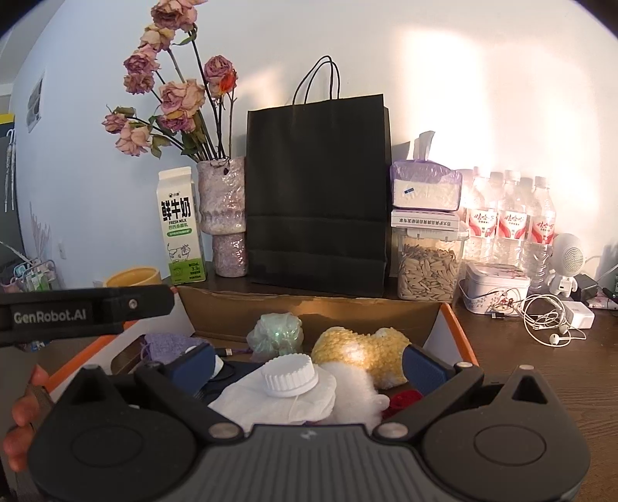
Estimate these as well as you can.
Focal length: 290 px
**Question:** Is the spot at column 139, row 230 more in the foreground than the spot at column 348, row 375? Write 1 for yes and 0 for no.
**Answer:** 0

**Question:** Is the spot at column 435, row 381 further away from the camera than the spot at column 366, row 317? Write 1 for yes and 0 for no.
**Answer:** 0

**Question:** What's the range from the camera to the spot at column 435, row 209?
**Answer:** 37.6 centimetres

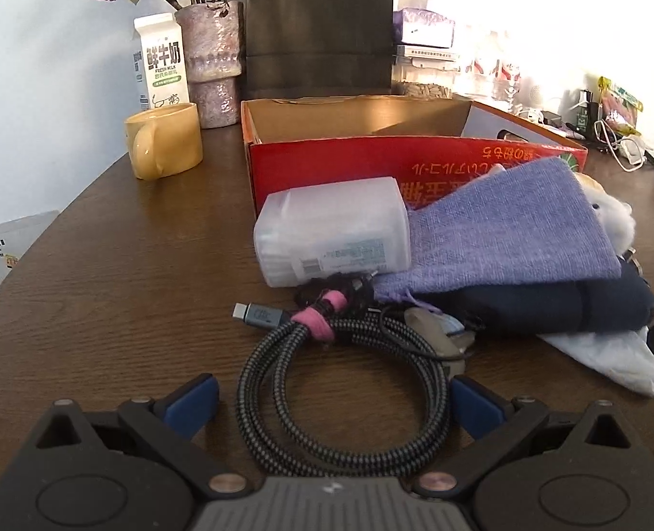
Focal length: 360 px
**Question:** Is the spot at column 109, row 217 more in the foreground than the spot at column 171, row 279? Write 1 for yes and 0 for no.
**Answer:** 0

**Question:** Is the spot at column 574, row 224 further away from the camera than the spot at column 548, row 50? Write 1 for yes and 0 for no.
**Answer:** 0

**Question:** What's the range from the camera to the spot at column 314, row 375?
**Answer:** 16.2 centimetres

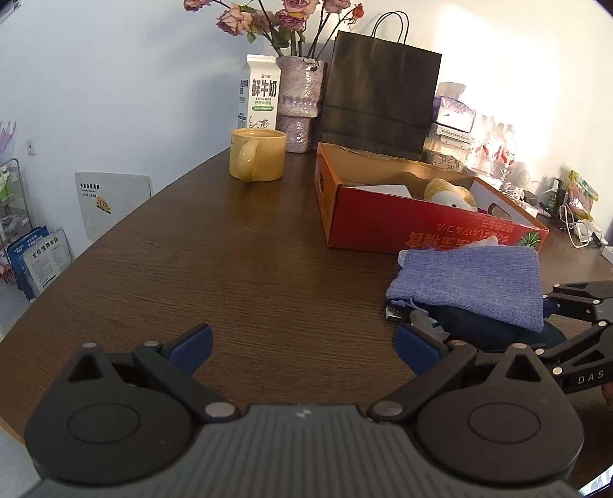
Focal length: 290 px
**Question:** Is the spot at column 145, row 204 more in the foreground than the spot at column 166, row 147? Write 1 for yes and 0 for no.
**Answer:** 1

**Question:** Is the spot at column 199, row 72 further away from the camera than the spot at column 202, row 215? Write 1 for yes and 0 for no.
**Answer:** 1

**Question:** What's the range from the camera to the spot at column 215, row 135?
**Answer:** 77.1 centimetres

